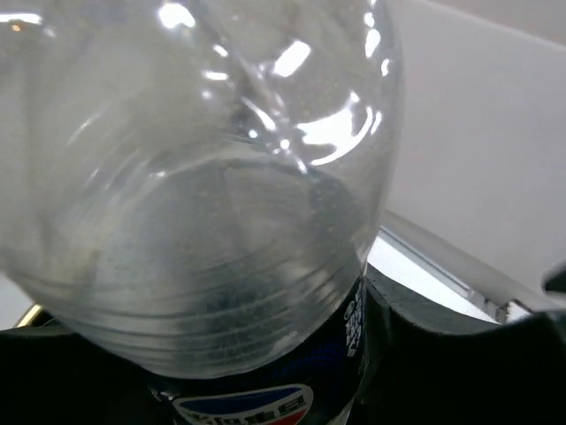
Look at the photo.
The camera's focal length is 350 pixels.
sensor-to-point at <393, 227> distance (centimetres) = 79.6
depth of the point at <446, 28> (centimetres) = 60.0
measured depth of the point at <316, 359> (centimetres) = 7.6
the point at <406, 243> distance to camera (centimetres) = 77.9
straight-line distance the point at <316, 359> to the point at <516, 52> (centimetres) = 68.9
